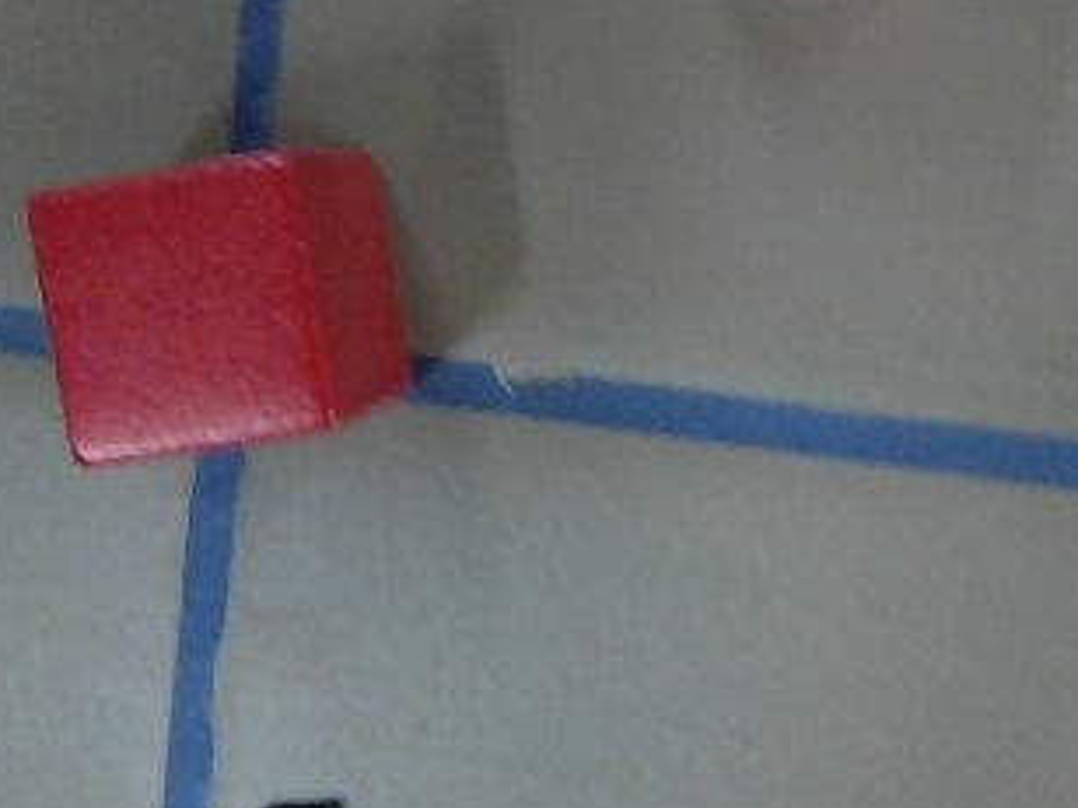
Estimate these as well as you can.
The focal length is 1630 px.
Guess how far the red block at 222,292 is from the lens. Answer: 27.9 cm
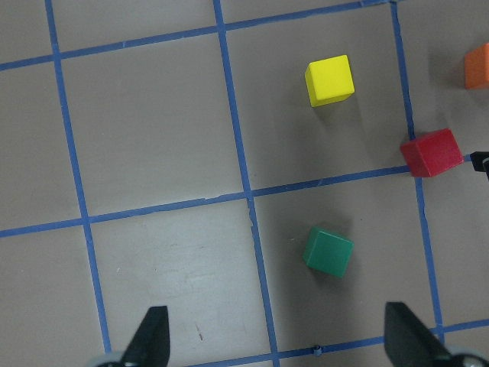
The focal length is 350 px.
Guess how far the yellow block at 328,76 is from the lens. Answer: 45.1 cm
